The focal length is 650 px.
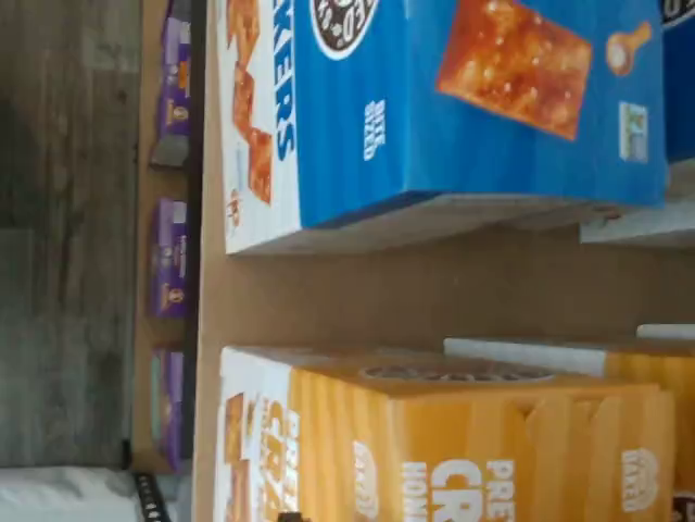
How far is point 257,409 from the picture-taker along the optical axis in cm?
25.2

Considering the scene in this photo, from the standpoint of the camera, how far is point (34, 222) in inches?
37.92

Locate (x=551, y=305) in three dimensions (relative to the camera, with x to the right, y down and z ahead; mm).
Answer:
(120, 20, 405)

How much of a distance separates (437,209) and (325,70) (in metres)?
0.053

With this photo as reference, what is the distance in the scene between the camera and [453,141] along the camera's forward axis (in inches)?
5.44

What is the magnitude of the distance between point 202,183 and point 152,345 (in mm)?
660

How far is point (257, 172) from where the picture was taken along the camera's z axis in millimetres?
259

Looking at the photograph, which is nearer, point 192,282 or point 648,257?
point 192,282

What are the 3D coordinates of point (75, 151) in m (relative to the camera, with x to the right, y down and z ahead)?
(-0.422, -0.181, 0.988)

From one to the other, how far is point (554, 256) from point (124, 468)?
2.617 ft

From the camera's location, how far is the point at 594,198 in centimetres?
15.0

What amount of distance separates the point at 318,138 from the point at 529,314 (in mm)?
246

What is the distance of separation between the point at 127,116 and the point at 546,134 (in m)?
0.983

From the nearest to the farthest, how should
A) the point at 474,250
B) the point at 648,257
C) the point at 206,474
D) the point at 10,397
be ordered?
the point at 206,474, the point at 474,250, the point at 648,257, the point at 10,397

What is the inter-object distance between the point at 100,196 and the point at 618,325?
81.4 cm

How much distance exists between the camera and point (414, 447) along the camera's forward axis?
0.464 feet

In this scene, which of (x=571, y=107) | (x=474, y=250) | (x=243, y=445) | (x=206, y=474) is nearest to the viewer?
(x=571, y=107)

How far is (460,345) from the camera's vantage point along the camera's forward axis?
0.354 m

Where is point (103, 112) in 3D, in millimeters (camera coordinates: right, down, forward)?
(-386, -244, 1006)

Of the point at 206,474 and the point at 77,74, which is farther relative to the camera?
the point at 77,74

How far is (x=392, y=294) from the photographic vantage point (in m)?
0.365

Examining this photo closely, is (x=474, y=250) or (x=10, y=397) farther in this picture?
(x=10, y=397)

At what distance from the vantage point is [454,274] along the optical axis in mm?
380
